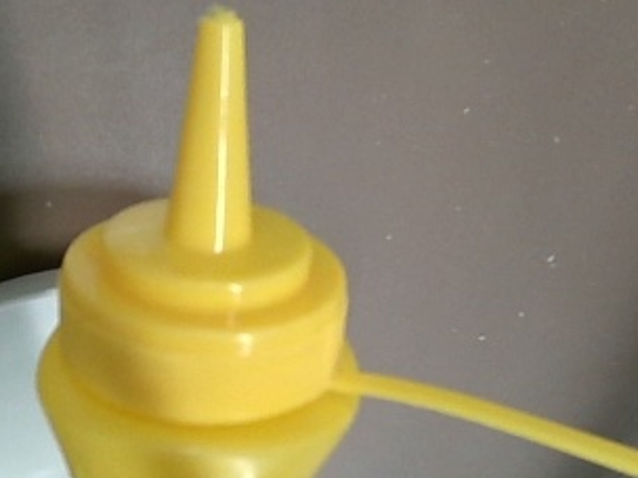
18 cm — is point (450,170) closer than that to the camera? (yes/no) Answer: no
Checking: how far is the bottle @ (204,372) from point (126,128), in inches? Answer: About 7.2 in apart.
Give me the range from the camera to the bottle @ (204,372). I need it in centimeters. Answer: Looks like 9.7 cm.
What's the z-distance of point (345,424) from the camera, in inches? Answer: 4.3 in.
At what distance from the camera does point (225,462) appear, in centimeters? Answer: About 9.9 cm from the camera.
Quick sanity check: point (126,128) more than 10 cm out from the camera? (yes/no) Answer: yes
